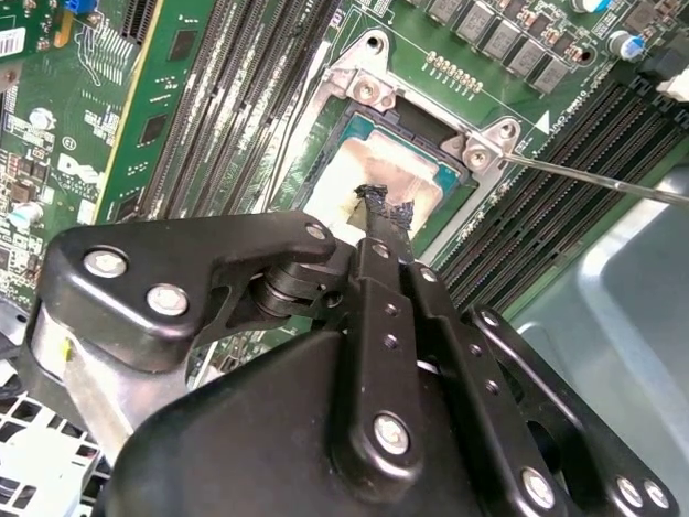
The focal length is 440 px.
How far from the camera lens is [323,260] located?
0.112 metres

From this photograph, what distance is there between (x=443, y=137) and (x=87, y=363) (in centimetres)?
13.2

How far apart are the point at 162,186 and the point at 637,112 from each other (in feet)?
0.569

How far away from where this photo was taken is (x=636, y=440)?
13.4 cm

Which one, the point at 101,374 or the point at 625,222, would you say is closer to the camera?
the point at 101,374

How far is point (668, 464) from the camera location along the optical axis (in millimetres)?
124

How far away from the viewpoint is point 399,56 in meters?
0.143

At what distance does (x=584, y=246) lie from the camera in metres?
0.181

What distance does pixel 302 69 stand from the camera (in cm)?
14.5

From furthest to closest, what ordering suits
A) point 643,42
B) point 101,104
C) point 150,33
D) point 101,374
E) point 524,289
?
point 524,289 → point 101,104 → point 643,42 → point 150,33 → point 101,374

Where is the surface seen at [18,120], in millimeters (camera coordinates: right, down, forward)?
(-121, -51, 160)

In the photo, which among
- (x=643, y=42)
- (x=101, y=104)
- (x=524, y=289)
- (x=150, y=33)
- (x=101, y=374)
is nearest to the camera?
(x=101, y=374)

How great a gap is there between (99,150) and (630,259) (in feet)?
0.685

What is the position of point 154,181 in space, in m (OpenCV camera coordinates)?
(-0.072, -0.029, 0.166)

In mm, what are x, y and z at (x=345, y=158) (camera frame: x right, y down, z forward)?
(0, -36, 155)

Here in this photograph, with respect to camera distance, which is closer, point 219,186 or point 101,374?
point 101,374

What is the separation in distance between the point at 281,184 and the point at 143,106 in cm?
5.6

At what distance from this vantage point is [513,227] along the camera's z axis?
17.5cm

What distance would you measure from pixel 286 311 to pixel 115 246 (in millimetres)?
47

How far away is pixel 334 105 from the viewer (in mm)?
152

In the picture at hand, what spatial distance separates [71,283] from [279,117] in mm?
107

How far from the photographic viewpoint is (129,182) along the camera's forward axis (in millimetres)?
151

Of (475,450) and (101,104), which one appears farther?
(101,104)
